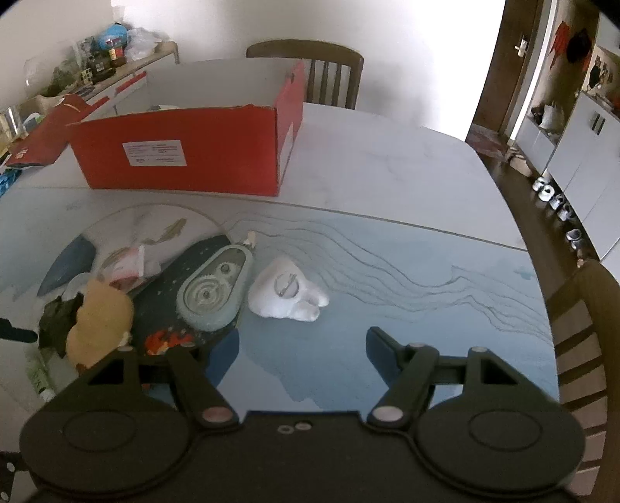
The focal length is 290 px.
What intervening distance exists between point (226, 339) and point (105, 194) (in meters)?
0.33

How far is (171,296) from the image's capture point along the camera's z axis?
23.0 cm

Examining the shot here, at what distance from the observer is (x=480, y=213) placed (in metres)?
0.32

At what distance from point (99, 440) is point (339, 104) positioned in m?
1.17

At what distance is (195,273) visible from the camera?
228mm

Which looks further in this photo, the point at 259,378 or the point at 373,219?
the point at 373,219

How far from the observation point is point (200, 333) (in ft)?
0.69

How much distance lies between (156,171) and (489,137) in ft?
9.59

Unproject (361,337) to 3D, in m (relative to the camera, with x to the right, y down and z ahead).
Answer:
(0.045, 0.057, 0.215)

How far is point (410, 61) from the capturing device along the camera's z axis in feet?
2.77

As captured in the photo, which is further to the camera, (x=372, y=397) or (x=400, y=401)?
(x=372, y=397)

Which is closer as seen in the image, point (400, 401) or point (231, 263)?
point (400, 401)

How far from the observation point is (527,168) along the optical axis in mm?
1806

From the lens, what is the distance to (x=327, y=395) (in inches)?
7.38

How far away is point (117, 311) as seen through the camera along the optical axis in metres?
0.18

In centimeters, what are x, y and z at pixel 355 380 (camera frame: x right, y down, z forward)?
(3.8, 8.4, 19.5)

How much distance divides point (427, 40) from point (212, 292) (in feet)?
3.73

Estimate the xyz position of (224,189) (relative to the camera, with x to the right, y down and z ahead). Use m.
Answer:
(-0.087, -0.083, 0.307)

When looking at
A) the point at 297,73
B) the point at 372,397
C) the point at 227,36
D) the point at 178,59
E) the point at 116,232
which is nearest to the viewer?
the point at 372,397

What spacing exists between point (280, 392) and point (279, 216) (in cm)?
17.4

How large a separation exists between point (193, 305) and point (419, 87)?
1.16m

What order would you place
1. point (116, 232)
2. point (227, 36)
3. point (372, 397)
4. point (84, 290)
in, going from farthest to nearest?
point (227, 36), point (116, 232), point (84, 290), point (372, 397)

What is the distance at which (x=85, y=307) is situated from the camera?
16.4cm
